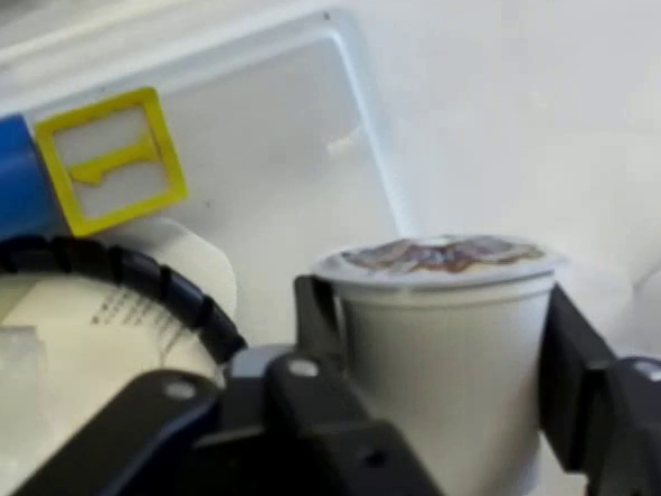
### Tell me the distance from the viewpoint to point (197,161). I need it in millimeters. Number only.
234

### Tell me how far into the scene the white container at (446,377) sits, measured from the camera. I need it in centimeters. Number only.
14.1

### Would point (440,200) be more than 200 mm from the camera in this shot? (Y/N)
Y

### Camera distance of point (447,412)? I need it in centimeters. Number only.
14.3

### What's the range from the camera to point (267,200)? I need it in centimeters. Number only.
24.5

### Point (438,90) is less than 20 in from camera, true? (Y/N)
Y

